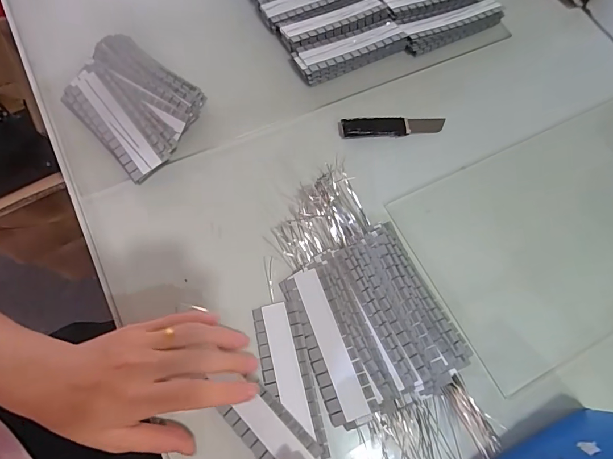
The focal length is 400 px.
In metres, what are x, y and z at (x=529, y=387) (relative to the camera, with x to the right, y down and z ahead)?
(0.192, 0.137, 0.341)

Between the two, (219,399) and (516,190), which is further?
(516,190)

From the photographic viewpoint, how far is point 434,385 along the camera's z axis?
0.320 metres

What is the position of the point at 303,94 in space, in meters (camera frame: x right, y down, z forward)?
(-0.003, -0.151, 0.441)

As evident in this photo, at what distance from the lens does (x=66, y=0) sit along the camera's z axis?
47.9cm

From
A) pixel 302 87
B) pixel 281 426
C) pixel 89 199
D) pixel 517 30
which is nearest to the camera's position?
pixel 281 426

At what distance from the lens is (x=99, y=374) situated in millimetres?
270

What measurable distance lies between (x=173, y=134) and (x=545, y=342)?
1.305 ft

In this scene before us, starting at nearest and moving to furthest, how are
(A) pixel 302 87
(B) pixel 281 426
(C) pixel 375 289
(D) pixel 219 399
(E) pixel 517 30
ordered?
1. (D) pixel 219 399
2. (B) pixel 281 426
3. (C) pixel 375 289
4. (A) pixel 302 87
5. (E) pixel 517 30

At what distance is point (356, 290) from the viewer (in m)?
0.344

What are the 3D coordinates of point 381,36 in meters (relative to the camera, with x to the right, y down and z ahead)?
(0.087, -0.225, 0.460)

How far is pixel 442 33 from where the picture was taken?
472 mm

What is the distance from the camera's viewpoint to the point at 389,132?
0.425 metres

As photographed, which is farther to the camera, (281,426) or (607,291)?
(607,291)

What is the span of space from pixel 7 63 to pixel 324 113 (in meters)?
0.693

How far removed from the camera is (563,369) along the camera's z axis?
0.347m

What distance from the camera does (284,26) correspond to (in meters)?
0.455

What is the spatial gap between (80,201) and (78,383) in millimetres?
185

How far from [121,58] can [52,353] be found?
29.4cm

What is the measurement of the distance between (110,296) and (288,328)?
161mm

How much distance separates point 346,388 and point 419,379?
0.060m

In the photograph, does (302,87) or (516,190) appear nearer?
(516,190)

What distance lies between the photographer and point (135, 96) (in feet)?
1.311
